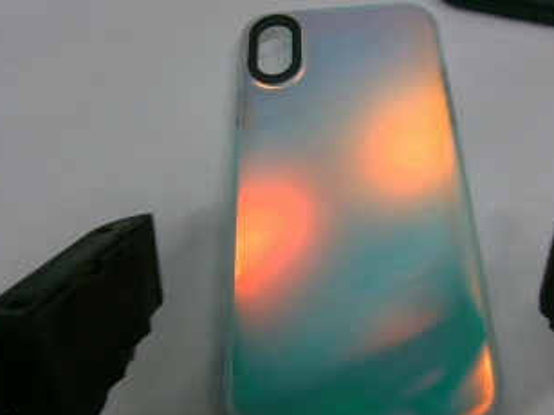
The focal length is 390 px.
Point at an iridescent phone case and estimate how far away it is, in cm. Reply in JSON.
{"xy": [363, 345], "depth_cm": 9.5}
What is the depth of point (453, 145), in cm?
13.5
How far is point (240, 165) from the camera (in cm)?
13.6
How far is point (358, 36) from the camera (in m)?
0.154
